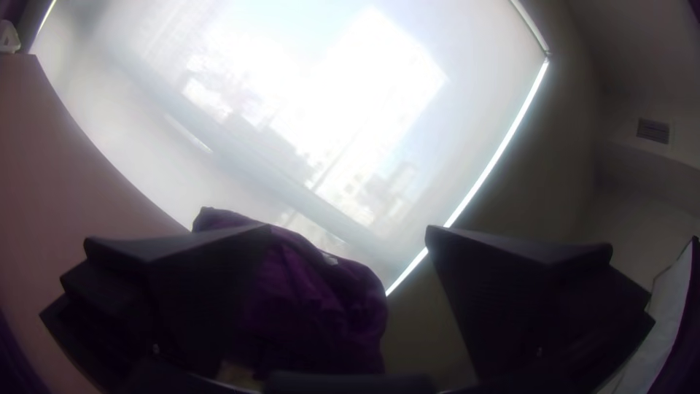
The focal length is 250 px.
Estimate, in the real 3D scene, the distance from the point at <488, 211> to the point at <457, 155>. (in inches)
Approximately 8.7 in
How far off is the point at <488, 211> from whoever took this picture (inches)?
Approximately 28.7 in
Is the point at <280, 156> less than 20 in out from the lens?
No
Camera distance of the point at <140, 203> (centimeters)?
Approximately 39.2 cm
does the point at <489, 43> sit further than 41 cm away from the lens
Yes
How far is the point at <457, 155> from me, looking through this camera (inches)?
Approximately 28.7 in
